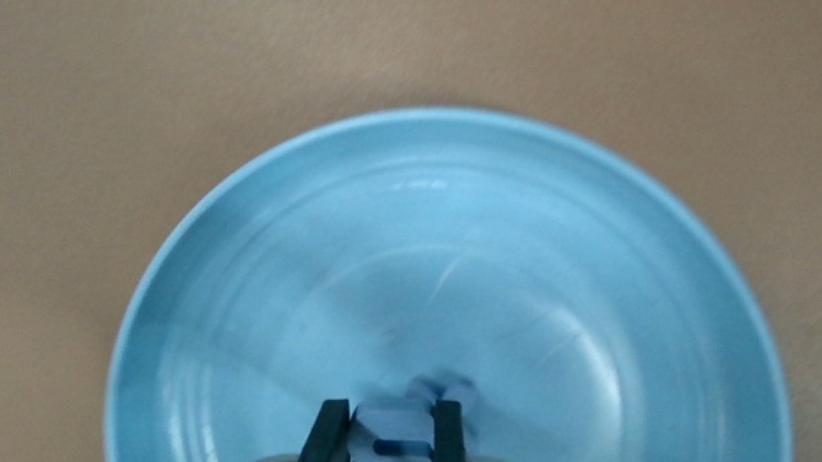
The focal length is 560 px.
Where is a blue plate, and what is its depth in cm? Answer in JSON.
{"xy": [396, 246], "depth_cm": 17.7}
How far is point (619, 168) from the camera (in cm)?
15.5
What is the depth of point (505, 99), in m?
0.178
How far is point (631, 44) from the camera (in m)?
0.173
